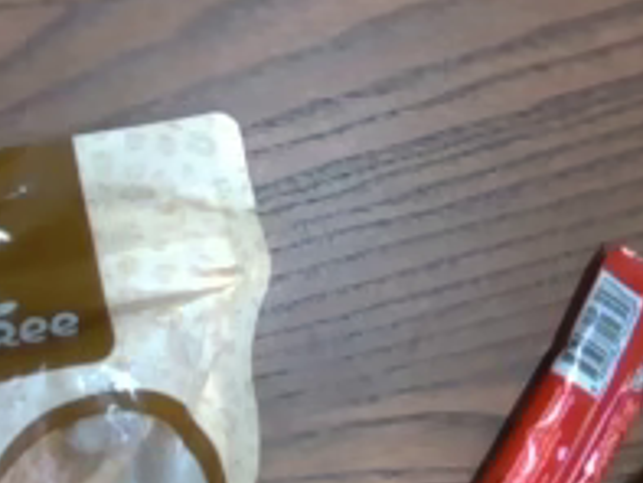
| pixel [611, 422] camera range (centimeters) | 30.0 |
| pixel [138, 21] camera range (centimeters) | 29.3 |
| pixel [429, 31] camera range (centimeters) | 31.2 |
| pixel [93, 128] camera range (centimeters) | 28.6 |
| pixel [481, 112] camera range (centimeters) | 31.3 |
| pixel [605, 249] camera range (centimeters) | 31.7 |
